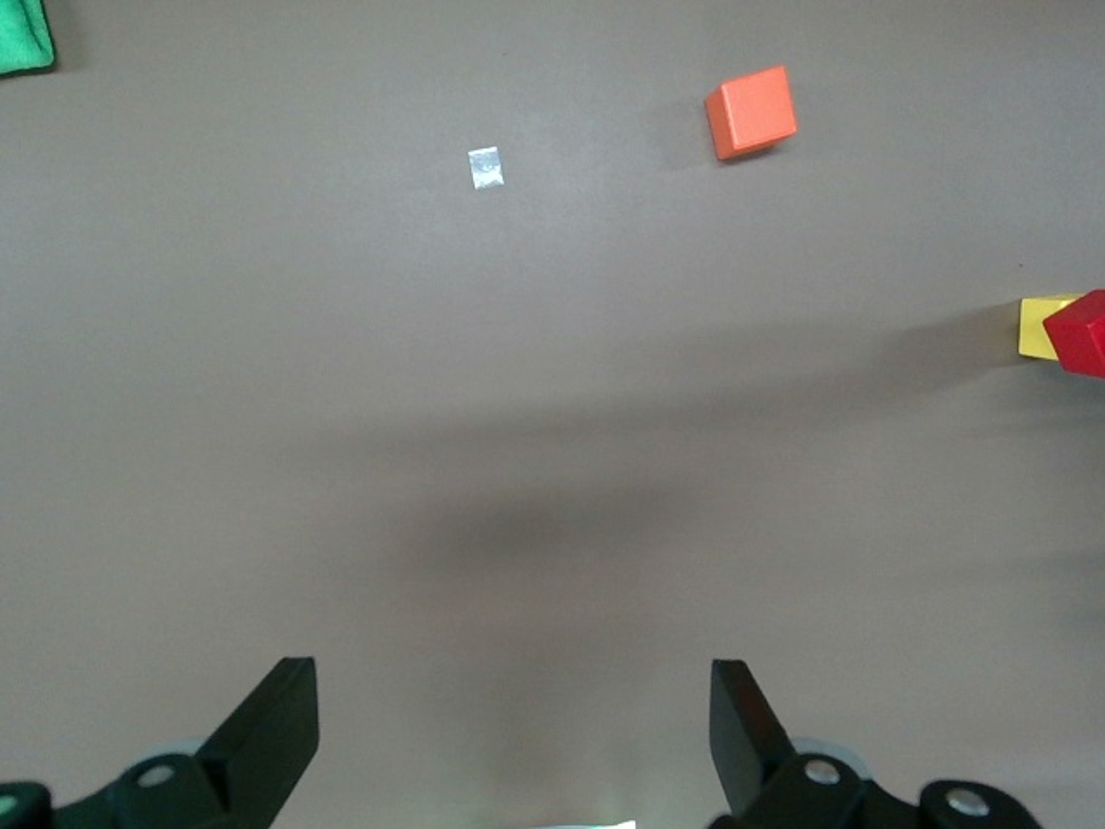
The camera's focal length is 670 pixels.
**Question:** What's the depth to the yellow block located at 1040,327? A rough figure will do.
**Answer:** The distance from the camera to the yellow block located at 1040,327 is 56 centimetres.

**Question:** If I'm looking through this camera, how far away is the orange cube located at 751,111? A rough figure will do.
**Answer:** The distance between the lens and the orange cube located at 751,111 is 49 centimetres.

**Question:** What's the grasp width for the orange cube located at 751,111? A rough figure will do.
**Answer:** In reality, the orange cube located at 751,111 is 6 centimetres wide.

